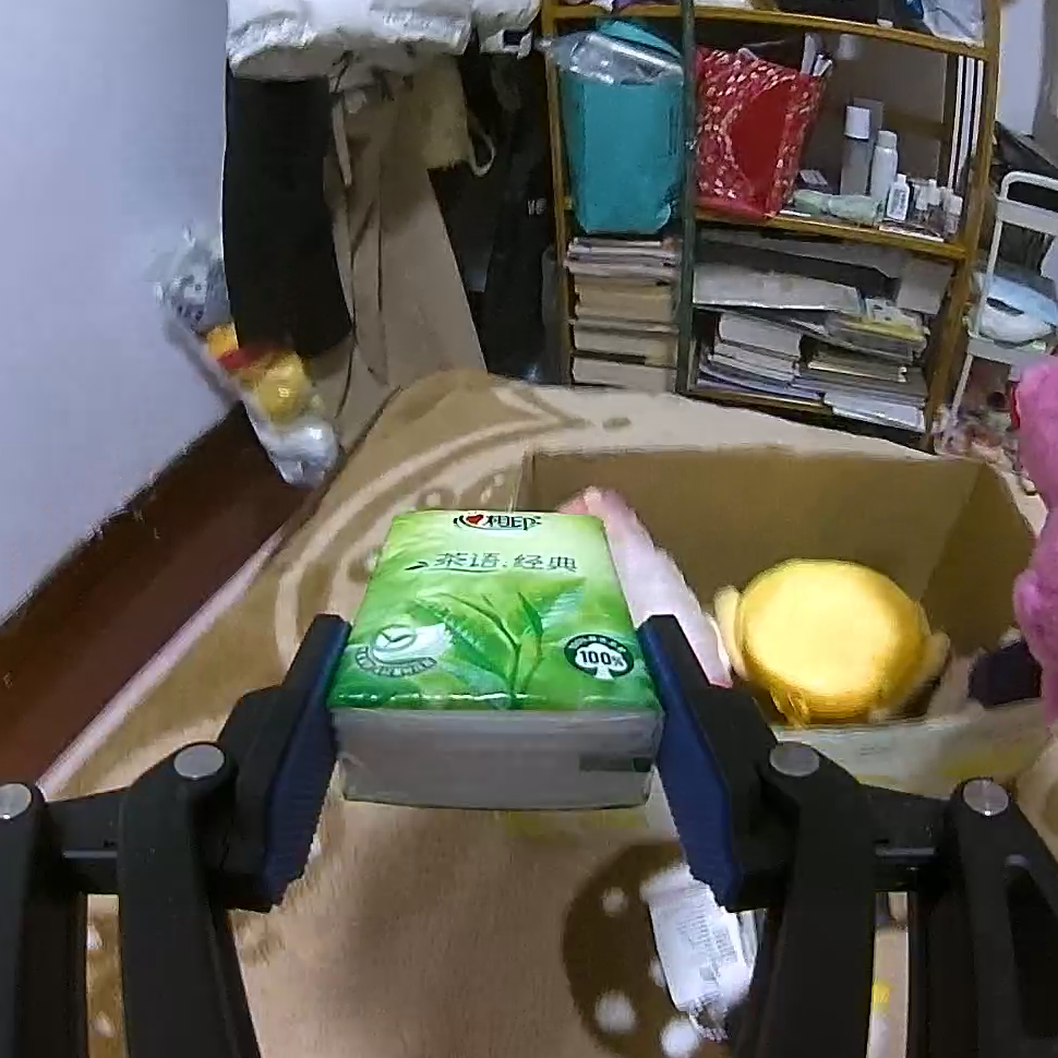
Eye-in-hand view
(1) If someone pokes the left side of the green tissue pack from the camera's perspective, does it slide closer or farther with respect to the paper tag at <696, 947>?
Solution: closer
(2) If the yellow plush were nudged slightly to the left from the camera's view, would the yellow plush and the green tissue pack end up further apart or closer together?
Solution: closer together
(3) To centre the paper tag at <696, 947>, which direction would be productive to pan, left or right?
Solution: right
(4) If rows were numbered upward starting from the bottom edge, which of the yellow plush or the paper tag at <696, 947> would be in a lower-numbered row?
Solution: the paper tag
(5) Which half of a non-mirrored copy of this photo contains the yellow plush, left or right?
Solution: right
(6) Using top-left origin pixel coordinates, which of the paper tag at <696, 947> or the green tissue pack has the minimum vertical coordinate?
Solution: the green tissue pack
